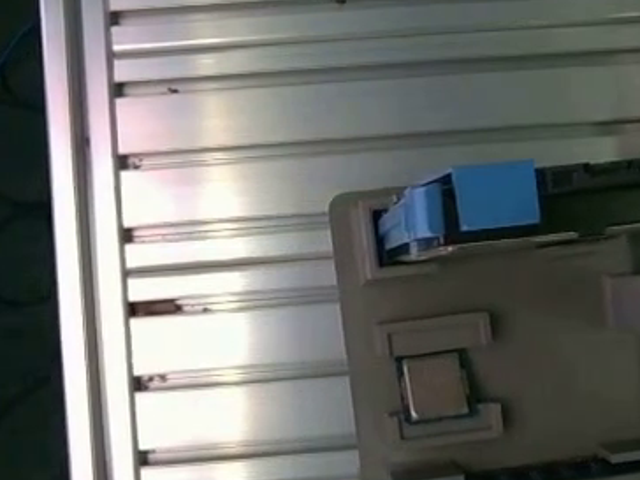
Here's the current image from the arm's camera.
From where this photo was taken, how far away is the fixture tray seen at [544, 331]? Somewhere near 0.370m.
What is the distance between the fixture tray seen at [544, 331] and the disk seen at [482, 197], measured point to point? 0.176m or so.
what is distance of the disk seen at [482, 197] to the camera 0.220m from the camera.
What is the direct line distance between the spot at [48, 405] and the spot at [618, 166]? Looks like 1.155m.
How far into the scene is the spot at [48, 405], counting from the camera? Roughly 1.188m from the viewpoint.
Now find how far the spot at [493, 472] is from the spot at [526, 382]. Around 0.050m, point to point.
